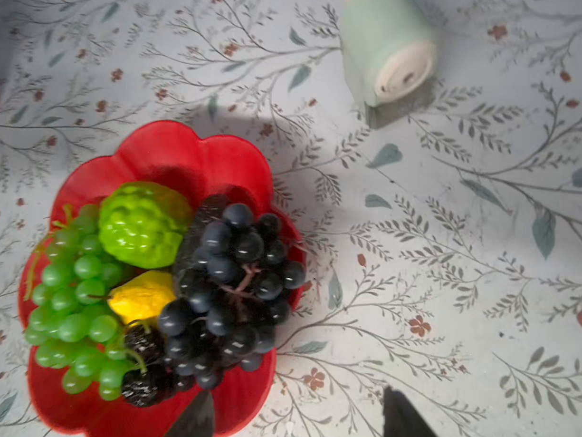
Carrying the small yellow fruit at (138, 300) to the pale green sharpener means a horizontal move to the right in the frame.
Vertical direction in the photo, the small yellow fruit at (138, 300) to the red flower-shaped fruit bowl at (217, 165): up.
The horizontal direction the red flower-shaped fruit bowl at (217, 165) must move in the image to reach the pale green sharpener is right.
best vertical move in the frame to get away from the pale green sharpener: down
